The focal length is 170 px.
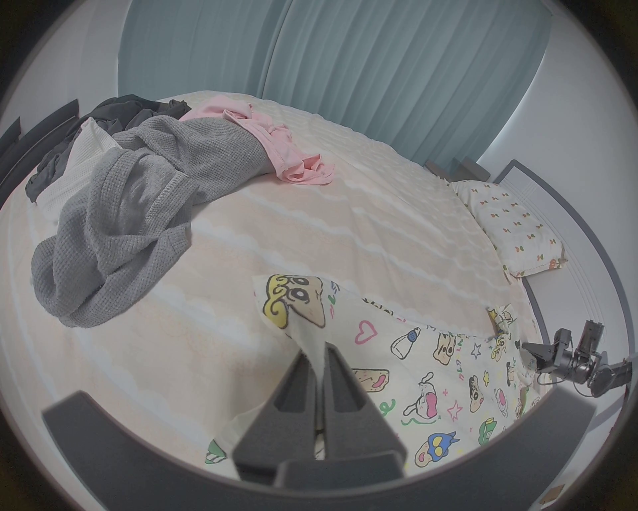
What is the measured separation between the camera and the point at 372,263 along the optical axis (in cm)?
20.5

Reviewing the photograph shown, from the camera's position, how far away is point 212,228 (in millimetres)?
162

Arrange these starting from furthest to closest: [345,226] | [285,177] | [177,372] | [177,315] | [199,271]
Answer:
[285,177], [345,226], [199,271], [177,315], [177,372]

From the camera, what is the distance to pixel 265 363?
103 mm

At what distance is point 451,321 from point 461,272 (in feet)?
0.482

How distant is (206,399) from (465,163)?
1.725 metres

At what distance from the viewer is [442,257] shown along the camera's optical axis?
283mm

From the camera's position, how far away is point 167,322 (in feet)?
0.323

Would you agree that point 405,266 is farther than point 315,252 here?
Yes

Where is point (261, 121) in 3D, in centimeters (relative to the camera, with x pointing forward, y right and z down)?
(25.8, -10.4, -24.6)

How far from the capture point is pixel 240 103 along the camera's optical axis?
21.6cm

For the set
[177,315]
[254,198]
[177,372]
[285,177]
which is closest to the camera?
[177,372]

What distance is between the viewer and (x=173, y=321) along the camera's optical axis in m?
0.101

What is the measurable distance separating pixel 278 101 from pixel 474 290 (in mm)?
1394

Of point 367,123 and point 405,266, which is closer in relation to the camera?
point 405,266

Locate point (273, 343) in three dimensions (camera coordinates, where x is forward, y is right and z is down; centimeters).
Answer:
(11.2, -3.1, 6.3)

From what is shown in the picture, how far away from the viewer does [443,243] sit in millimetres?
321

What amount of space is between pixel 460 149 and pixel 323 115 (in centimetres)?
111.7

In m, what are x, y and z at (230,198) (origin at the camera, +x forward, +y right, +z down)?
(0.195, -0.108, -0.071)

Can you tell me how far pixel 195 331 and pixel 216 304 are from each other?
2.5 cm

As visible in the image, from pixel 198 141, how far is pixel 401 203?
36.1 cm

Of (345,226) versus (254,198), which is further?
(345,226)

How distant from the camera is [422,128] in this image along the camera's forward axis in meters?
0.936
